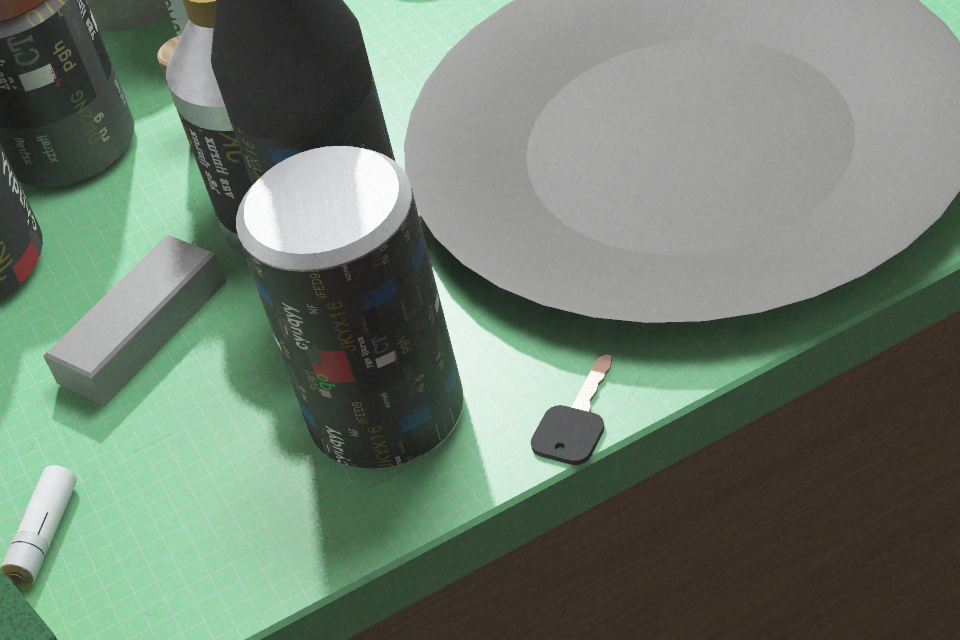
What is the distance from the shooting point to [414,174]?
0.78m

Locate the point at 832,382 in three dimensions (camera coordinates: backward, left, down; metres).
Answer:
(-1.907, -0.396, 0.070)

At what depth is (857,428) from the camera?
185.7 centimetres

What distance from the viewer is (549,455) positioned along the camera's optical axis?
2.216 feet

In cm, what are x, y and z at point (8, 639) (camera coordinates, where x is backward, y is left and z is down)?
(-61.8, 17.1, 11.6)

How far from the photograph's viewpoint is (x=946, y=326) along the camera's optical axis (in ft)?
6.36

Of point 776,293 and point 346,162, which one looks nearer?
point 346,162

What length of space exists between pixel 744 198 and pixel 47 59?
0.33 metres

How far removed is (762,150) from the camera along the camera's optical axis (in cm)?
77.7

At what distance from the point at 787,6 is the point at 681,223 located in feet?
0.50

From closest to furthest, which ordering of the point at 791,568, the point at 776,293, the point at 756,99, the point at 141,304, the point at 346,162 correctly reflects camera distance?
the point at 346,162
the point at 776,293
the point at 141,304
the point at 756,99
the point at 791,568

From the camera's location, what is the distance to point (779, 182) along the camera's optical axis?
29.93 inches

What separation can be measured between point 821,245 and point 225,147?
0.849 feet

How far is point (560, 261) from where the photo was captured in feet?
2.42

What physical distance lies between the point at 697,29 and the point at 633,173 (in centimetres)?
10.6

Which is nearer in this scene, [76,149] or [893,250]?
[893,250]

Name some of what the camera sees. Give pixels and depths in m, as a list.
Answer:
- battery (38, 525): 0.679 m
- block (135, 319): 0.741 m

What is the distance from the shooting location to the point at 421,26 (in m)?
0.89
